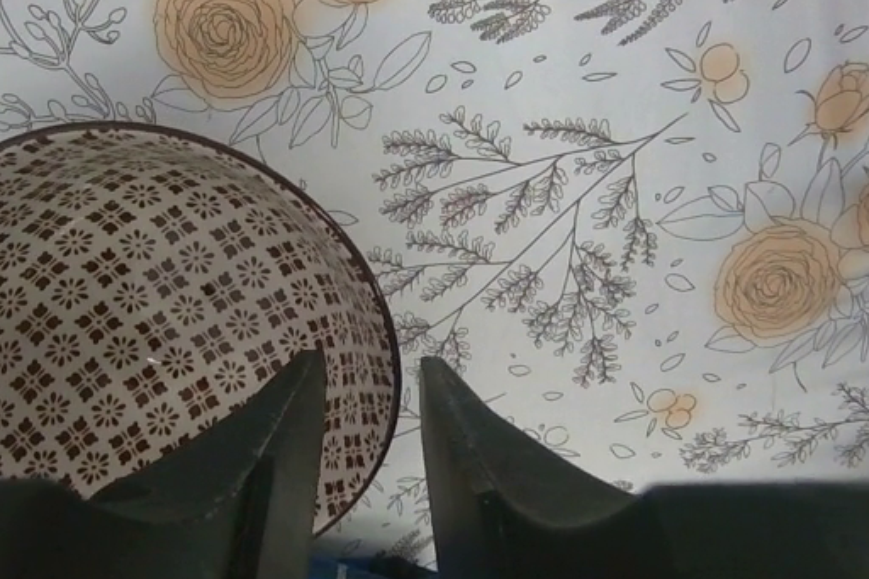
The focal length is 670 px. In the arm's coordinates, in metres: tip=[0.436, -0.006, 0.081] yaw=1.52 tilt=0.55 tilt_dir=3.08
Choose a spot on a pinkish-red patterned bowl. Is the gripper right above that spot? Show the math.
Pinkish-red patterned bowl: pixel (102, 282)
Where the gripper would land: (371, 361)
Offset right in the picture: about -0.078 m
Offset up in the picture: about 0.004 m
Picture right, in the arm's axes = (cos(yaw), sin(yaw)) = (cos(1.52), sin(1.52)) = (0.051, 0.999)
Picture up, in the arm's axes = (-sin(yaw), cos(yaw)) = (-0.999, 0.051)
Move = offset right * picture right + offset up * picture up = -0.078 * (0.051, 0.999) + 0.004 * (-0.999, 0.051) = (-0.008, -0.078) m
Goal = tip + move = (0.436, -0.006) + (-0.008, -0.078) = (0.428, -0.084) m
Length of the move = sqrt((-0.008)^2 + (-0.078)^2) = 0.078 m
Lined up (within 0.02 m)? 0.078 >= 0.02, so no
